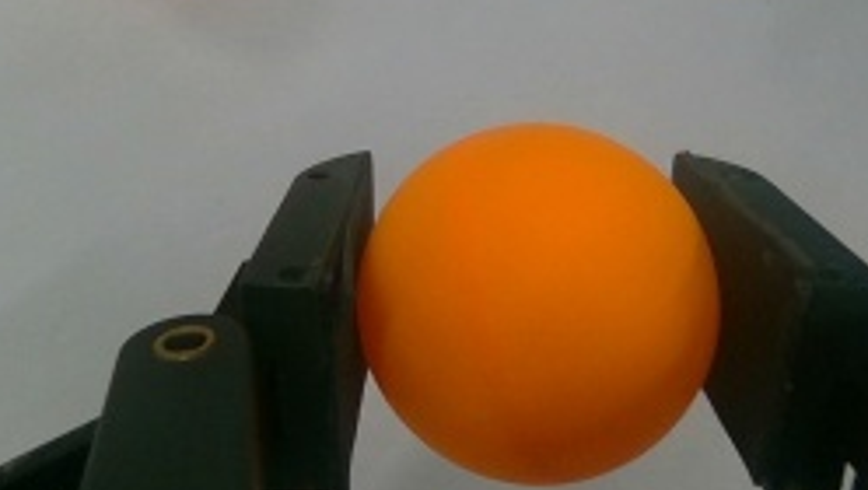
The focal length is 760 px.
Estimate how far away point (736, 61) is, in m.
0.212
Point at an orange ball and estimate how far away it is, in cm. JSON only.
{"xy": [540, 278], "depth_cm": 7.8}
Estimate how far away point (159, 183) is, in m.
0.171
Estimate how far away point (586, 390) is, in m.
0.078
